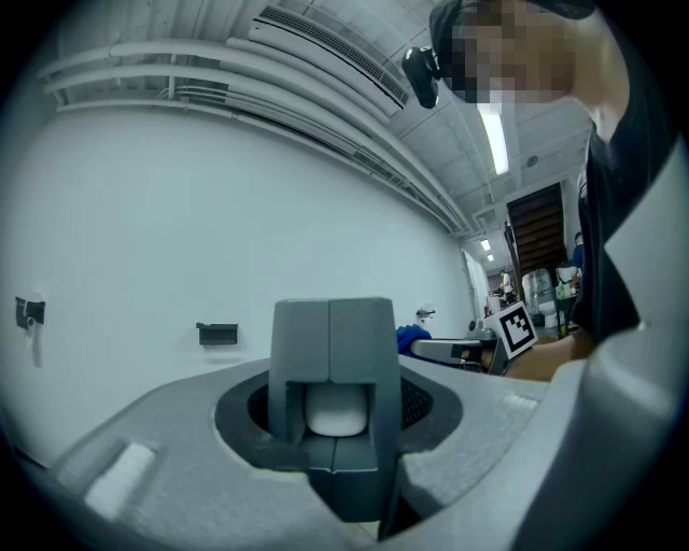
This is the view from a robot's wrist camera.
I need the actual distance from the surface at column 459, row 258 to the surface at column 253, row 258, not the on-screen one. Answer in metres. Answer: Roughly 3.997 metres.
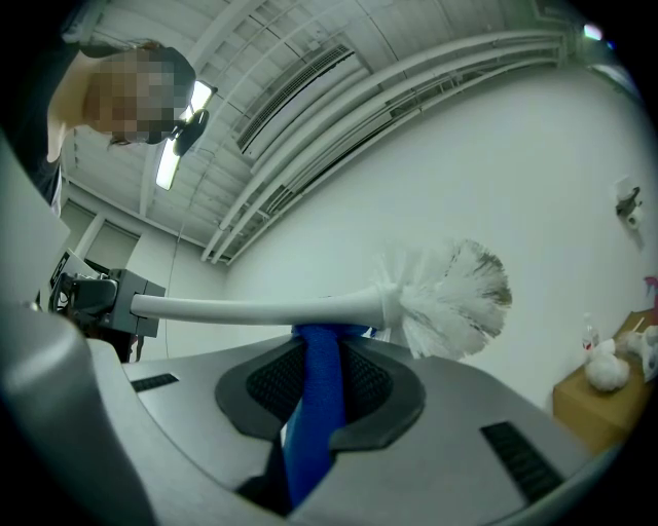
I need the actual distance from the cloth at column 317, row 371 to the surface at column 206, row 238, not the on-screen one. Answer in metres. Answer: Roughly 2.928 metres.
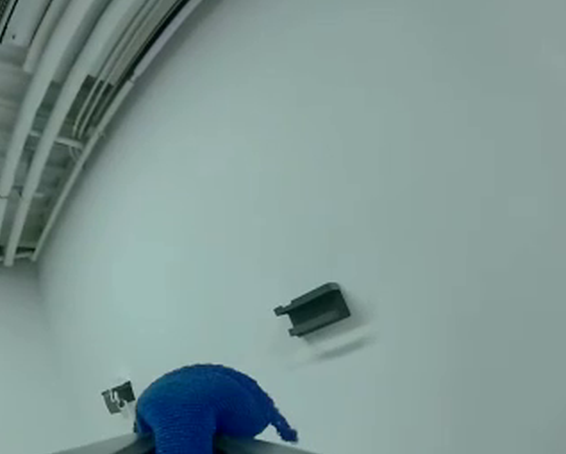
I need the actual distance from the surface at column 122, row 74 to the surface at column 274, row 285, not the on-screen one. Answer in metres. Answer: Roughly 1.450 metres.
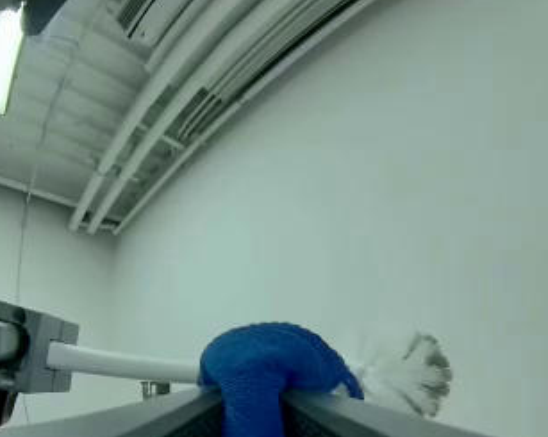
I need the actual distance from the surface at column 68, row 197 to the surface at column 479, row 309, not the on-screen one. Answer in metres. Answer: Roughly 2.989 metres.
